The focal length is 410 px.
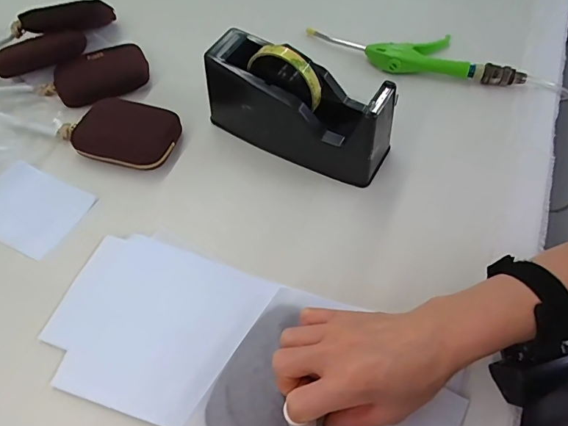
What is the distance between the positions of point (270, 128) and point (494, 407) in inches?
12.67

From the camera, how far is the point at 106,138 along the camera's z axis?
0.459 meters

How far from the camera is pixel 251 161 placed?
0.479m

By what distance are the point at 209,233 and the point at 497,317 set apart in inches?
11.80

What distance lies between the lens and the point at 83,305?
375 millimetres

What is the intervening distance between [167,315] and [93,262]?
9.2cm

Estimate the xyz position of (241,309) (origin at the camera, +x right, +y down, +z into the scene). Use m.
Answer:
(-0.038, 0.087, 0.372)

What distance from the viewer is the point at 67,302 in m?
0.376

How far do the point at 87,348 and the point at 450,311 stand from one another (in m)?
0.299

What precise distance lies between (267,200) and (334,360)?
0.746 feet

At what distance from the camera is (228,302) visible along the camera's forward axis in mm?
377

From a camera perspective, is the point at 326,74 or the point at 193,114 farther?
the point at 193,114

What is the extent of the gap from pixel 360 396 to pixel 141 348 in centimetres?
19.8

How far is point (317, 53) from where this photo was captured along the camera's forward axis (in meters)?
0.566

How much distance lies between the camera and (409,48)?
1.678 feet

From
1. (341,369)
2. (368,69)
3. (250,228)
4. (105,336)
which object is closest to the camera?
(341,369)

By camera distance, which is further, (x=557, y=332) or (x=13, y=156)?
(x=13, y=156)

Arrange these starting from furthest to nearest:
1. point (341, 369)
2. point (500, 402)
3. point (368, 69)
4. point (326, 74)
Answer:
point (368, 69) → point (326, 74) → point (500, 402) → point (341, 369)

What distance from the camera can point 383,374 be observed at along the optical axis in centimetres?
26.6

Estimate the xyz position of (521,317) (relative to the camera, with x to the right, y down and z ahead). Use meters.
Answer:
(0.162, 0.072, 0.281)

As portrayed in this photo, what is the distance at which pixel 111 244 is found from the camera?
1.332 feet

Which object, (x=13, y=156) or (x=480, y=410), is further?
(x=13, y=156)

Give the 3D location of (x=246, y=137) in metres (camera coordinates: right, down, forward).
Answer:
(-0.043, -0.086, 0.471)
